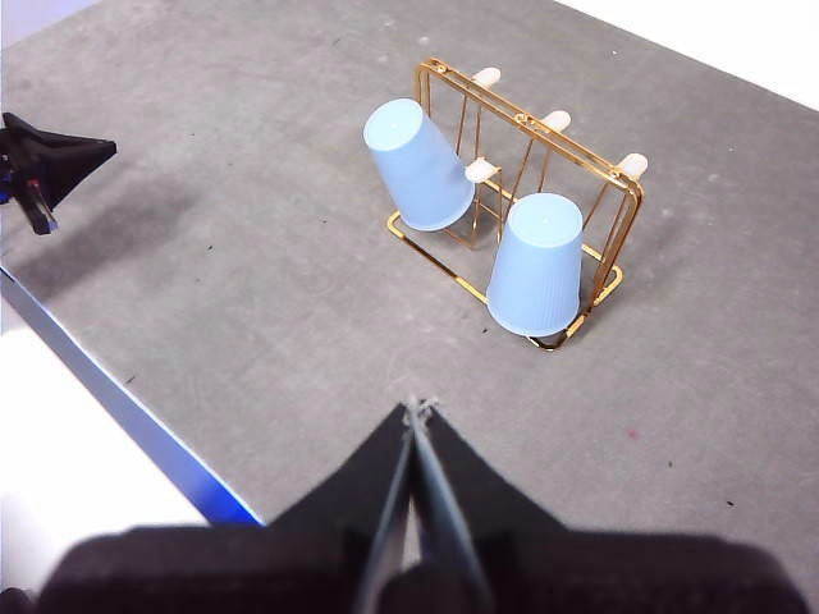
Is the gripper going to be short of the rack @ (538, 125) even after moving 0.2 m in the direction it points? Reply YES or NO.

YES.

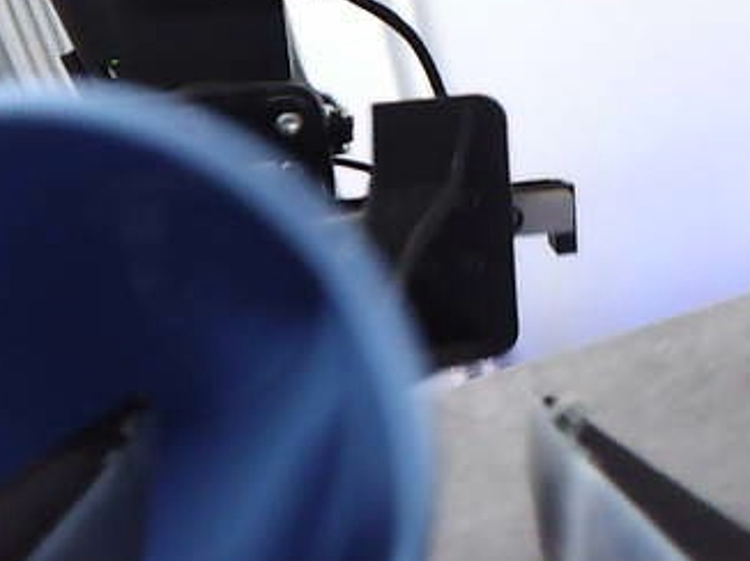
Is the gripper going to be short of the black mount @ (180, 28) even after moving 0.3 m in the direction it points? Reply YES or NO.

NO.

